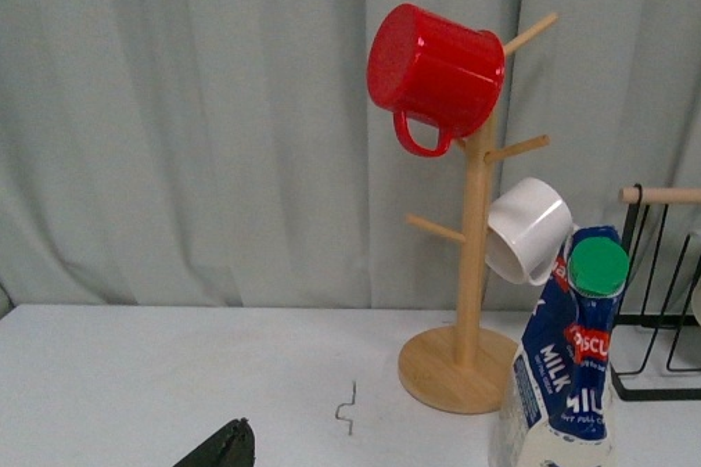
A grasp on the cup at (x=435, y=71) requires a jaw opening of about 9.1 centimetres.
The physical width of the green cap at (x=599, y=259) comes out to 3.0 centimetres.
